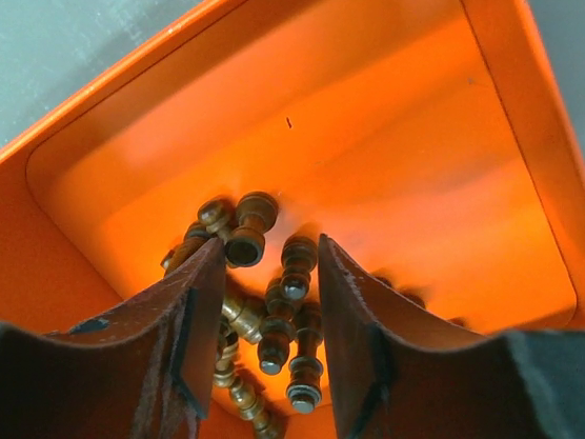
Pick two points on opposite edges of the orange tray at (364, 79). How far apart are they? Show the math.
Real size ≈ 12.8 cm
Edges: (22, 134), (571, 134)
Size in the image = 571 - 22 = 549 px
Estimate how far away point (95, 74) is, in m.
0.155
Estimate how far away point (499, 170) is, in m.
0.150
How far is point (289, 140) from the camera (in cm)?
15.5
